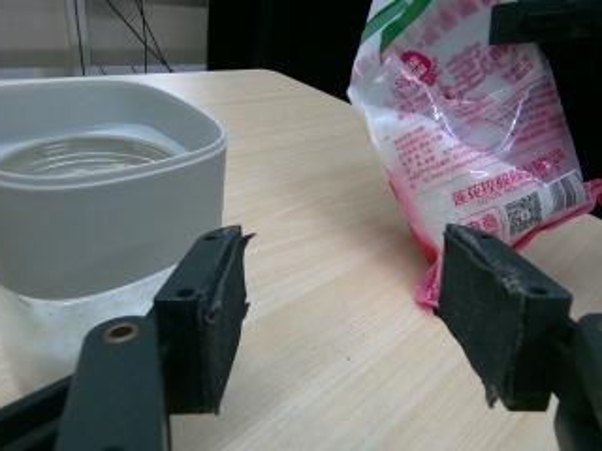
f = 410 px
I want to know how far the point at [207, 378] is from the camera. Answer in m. ~0.074 m.
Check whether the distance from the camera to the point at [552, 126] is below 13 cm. No.
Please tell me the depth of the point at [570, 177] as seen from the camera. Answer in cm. ~24.1 cm.
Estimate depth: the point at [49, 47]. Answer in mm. ~1337 mm.
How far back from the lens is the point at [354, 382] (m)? ~0.184 m.
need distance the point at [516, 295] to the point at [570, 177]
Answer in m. ~0.218 m.
